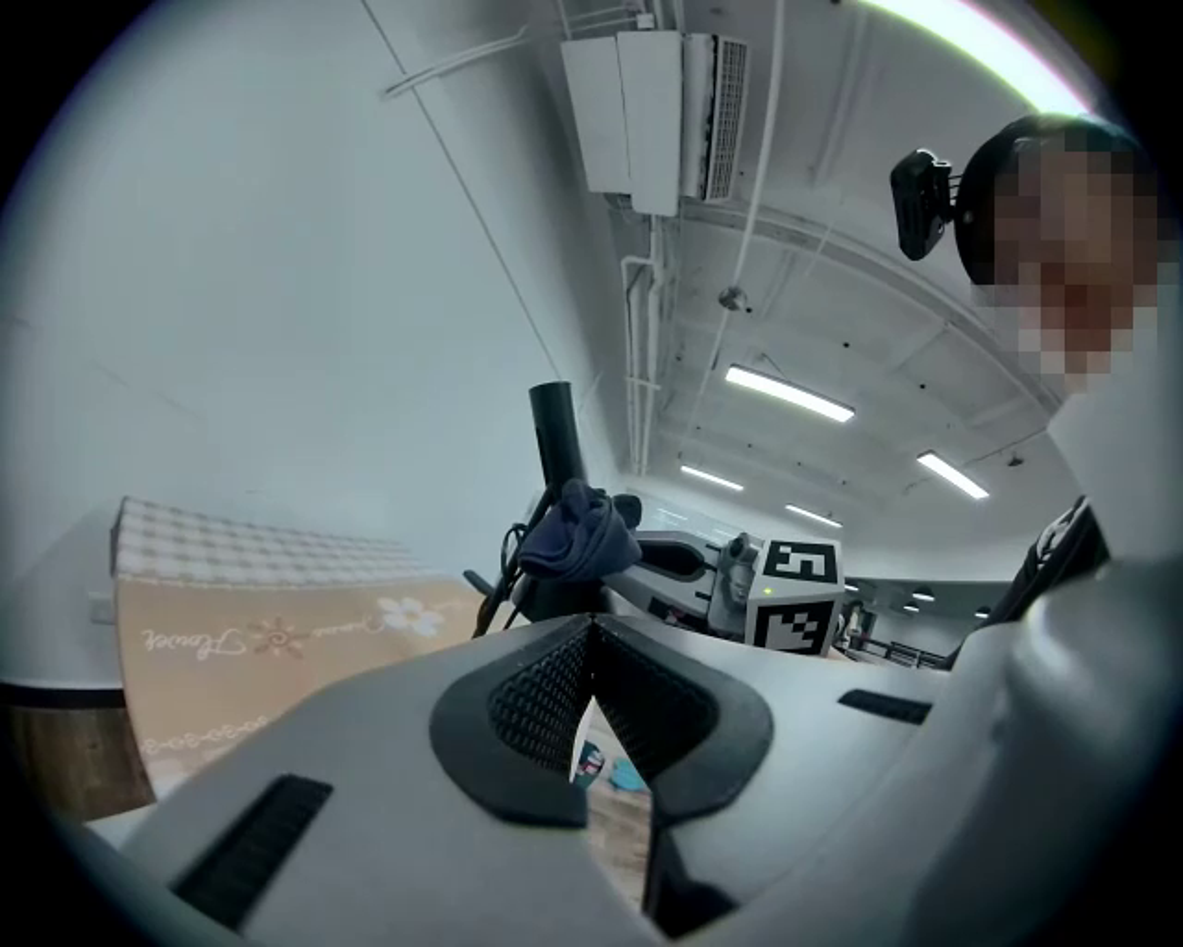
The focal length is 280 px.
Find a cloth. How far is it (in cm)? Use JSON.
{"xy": [581, 541], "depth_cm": 21.3}
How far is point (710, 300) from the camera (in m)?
2.435
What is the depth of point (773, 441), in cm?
417.9
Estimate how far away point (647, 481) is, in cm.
563.8
